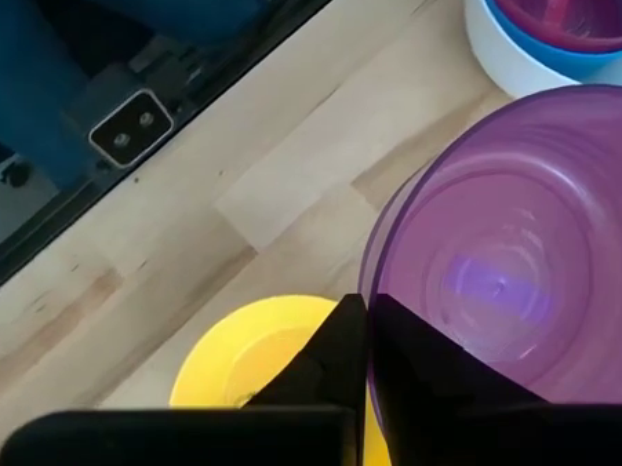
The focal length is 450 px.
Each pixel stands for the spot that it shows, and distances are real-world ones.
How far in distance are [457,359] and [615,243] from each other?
109 mm

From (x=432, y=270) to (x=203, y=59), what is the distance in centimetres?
21.7

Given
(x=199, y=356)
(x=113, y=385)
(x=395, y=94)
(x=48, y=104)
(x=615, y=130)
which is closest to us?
(x=615, y=130)

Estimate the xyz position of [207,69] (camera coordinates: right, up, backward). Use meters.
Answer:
(-0.067, 0.107, -0.295)

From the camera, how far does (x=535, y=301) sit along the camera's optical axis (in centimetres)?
14.8

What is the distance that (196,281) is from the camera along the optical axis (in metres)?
0.279

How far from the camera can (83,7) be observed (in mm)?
683

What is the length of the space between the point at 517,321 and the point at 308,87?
0.216m

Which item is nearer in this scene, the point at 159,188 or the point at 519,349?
the point at 519,349

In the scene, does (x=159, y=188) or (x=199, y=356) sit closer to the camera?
(x=199, y=356)

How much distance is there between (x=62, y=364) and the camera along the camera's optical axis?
272 mm

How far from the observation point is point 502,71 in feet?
0.889

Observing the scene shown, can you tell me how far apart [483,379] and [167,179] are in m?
0.266

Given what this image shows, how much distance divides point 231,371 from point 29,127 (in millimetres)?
524

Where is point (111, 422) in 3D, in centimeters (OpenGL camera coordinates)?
(-1.5, -1.5, -3.5)

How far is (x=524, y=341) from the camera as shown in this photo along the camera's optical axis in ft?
0.482

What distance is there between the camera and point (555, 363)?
146 mm

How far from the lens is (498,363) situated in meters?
0.145

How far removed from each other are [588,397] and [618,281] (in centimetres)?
4.0

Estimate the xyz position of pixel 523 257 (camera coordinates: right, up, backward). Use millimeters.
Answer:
(71, -8, -147)

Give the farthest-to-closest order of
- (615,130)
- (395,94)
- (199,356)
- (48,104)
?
1. (48,104)
2. (395,94)
3. (199,356)
4. (615,130)

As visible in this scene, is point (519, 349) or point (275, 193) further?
point (275, 193)

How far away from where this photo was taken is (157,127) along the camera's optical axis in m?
0.278
